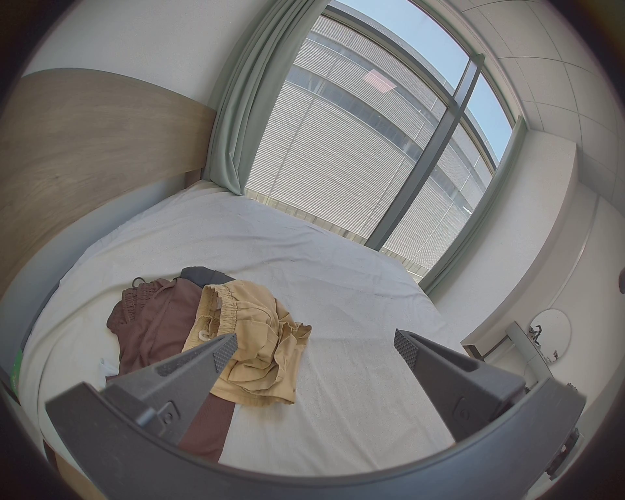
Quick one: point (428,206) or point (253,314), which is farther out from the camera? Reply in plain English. Of point (253,314) and point (428,206), the one with the larger depth is point (428,206).
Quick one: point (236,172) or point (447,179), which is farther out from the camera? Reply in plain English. Of point (447,179) and point (236,172), the one with the larger depth is point (447,179).
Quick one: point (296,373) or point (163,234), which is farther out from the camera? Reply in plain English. Of point (163,234) and point (296,373), the one with the larger depth is point (163,234).
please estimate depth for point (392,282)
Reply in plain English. Along the camera's viewing axis, point (392,282) is 1125 millimeters out.
